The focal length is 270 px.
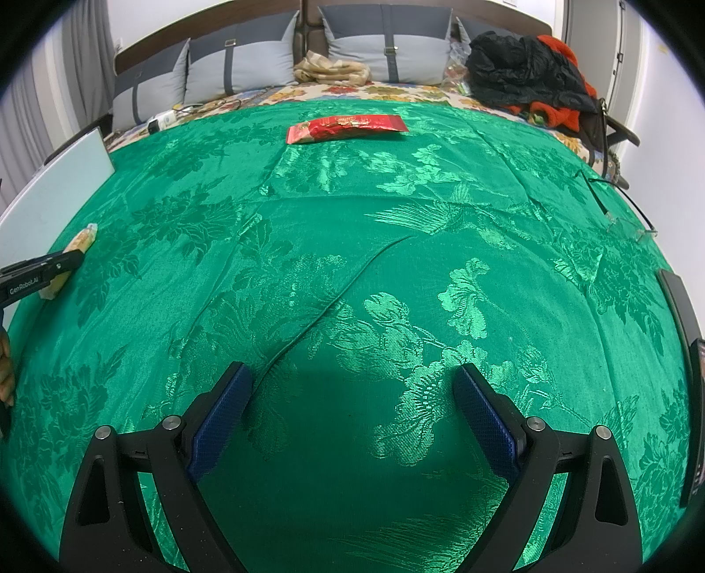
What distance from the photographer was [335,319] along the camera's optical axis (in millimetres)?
138

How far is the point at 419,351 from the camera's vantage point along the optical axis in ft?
0.417

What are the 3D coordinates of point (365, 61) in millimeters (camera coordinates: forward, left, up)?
(833, -69, 969)

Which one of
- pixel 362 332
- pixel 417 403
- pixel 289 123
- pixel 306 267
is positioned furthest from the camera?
pixel 289 123

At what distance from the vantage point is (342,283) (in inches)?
6.00

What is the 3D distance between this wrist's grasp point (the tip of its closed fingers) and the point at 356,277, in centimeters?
5.1

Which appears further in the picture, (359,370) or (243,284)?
(243,284)

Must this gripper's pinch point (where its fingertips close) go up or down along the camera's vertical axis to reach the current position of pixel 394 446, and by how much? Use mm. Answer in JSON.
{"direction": "down", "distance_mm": 28}

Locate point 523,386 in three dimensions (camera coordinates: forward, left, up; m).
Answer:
(0.112, -0.089, -0.048)

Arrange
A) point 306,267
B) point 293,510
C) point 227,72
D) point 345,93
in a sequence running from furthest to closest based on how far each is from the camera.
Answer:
point 227,72, point 345,93, point 306,267, point 293,510

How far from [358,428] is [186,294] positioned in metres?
0.128

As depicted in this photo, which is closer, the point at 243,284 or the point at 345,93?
the point at 243,284

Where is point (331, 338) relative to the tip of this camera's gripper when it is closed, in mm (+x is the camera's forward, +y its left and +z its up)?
(3, 10, 14)

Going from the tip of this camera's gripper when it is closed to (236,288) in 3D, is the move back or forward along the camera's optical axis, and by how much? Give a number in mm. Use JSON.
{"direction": "forward", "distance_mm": 22}

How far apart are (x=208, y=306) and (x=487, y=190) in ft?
0.795

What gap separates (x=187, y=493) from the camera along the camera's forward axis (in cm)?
4.2

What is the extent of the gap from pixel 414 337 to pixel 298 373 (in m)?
0.059

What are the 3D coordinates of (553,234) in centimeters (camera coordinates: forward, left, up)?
(17.9, -17.3, 4.9)

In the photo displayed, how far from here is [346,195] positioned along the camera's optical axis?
20.5 cm

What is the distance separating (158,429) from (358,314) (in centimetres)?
10.6

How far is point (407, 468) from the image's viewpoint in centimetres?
9.5

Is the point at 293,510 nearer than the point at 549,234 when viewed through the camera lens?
Yes

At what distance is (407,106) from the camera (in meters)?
0.385

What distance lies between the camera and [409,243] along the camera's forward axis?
17.1 centimetres

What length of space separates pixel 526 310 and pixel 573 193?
233mm

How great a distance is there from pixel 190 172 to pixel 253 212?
0.153m

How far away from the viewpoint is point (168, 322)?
137mm
